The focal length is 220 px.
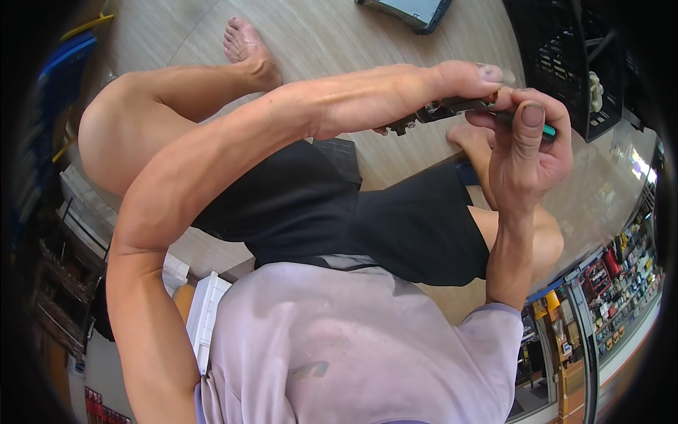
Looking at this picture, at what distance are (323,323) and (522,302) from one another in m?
0.318

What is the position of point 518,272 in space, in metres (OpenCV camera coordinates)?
(0.240, 0.074, 0.212)

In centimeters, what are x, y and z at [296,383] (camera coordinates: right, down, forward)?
(-3.5, 13.0, 13.0)

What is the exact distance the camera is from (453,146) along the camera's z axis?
23.69 inches

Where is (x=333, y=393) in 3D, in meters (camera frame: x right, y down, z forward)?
(-0.005, 0.138, 0.128)

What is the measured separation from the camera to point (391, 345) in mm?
206

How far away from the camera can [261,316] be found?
0.174 m

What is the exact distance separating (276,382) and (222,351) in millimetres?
60

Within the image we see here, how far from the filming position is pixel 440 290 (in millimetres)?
1433

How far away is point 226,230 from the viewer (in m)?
0.294

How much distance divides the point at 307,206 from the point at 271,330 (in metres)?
0.213

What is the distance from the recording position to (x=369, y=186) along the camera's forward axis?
2.296 ft

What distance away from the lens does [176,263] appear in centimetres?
99.8

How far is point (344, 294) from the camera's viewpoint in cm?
30.9

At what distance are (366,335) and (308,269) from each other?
0.433ft

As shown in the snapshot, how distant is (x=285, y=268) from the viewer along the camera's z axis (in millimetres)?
286
